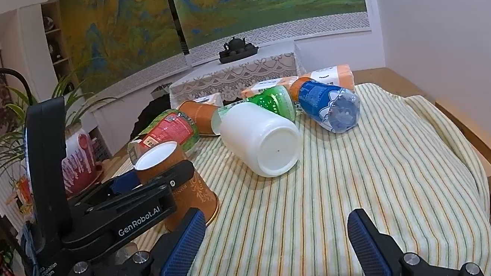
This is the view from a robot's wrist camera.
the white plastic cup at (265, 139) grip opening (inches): 2.6
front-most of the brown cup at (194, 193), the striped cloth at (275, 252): striped cloth
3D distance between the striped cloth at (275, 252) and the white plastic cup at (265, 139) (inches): 4.5
